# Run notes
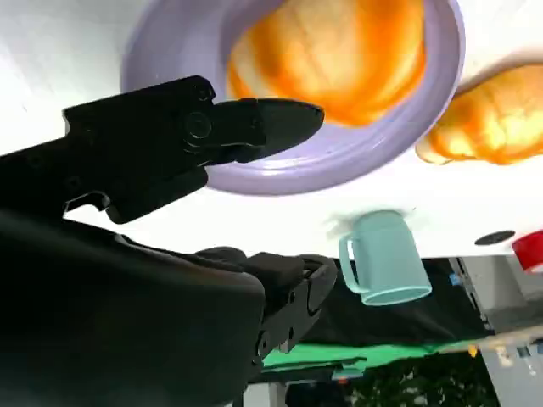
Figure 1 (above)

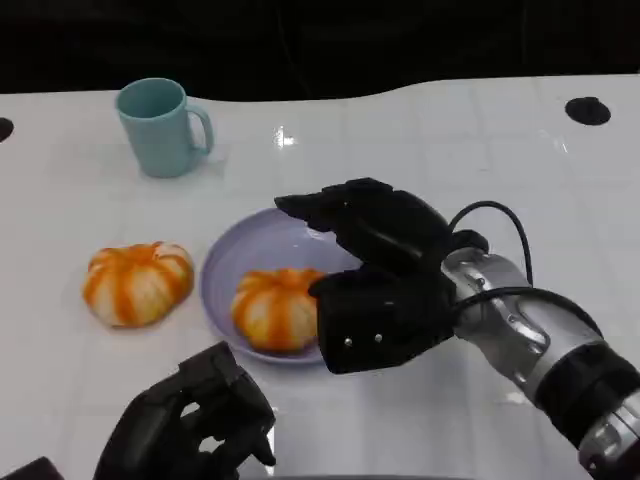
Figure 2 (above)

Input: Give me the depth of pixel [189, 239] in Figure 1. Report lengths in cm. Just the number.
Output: 41.2
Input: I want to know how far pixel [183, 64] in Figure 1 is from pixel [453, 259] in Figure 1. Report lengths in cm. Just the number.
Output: 106.8
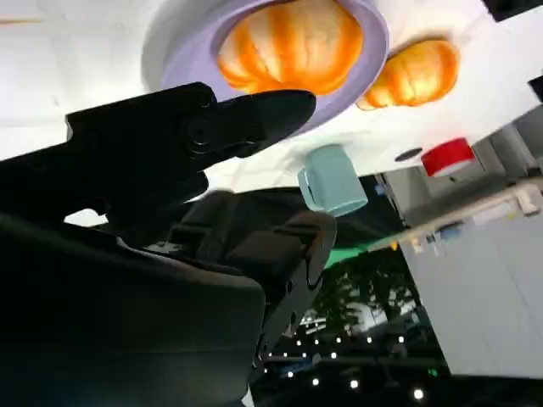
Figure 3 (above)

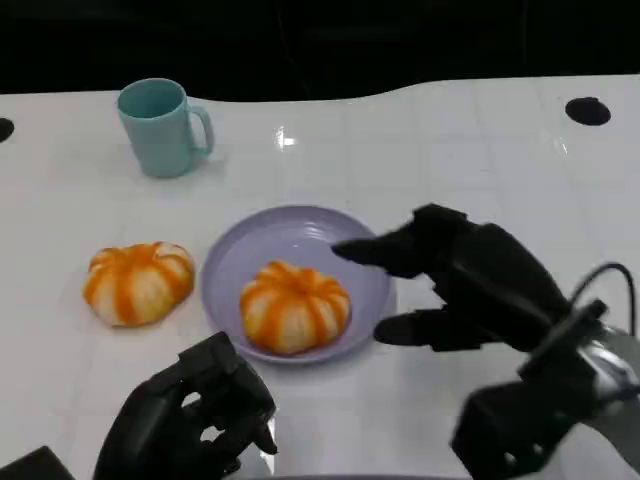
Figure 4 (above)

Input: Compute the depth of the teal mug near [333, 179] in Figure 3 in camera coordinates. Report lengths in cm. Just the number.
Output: 48.5
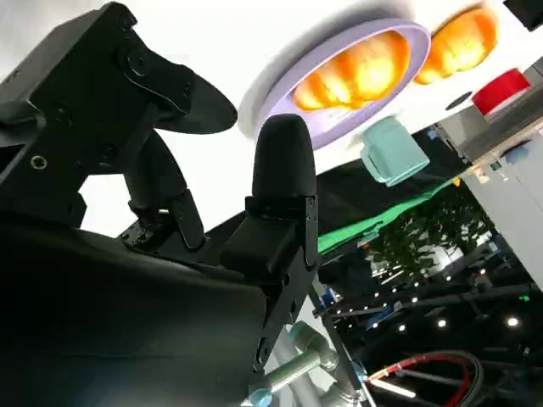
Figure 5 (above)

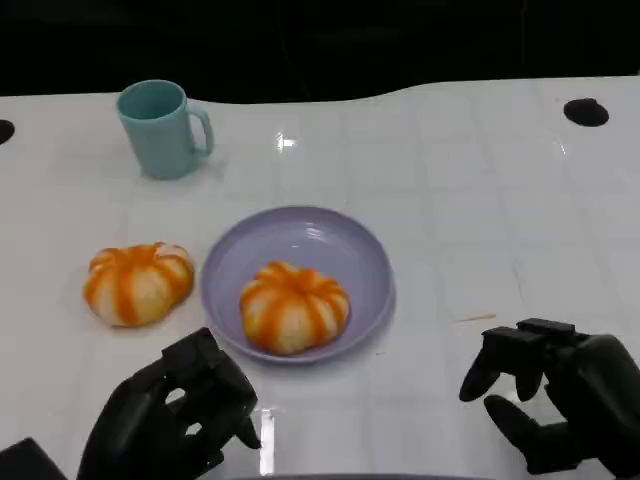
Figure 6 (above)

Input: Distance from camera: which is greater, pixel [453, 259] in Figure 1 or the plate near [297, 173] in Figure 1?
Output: pixel [453, 259] in Figure 1
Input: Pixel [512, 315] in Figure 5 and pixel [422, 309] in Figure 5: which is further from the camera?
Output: pixel [422, 309] in Figure 5
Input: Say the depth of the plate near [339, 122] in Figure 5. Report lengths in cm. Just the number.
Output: 41.7
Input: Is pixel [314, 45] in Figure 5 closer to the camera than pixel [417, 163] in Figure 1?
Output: Yes
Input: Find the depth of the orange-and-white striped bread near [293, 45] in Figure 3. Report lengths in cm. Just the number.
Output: 21.3
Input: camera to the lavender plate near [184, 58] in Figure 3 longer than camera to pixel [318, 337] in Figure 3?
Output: No
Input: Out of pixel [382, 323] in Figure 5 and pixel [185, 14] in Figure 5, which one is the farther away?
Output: pixel [382, 323] in Figure 5
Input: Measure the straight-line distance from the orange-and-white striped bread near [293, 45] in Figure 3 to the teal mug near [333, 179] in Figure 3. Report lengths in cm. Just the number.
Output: 28.9
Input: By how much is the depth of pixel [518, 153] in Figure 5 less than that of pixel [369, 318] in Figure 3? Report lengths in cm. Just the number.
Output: 219.7
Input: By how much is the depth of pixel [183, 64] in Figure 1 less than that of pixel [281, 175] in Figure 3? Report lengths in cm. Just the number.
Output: 37.2
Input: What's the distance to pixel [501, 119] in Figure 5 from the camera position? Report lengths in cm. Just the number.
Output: 182.1
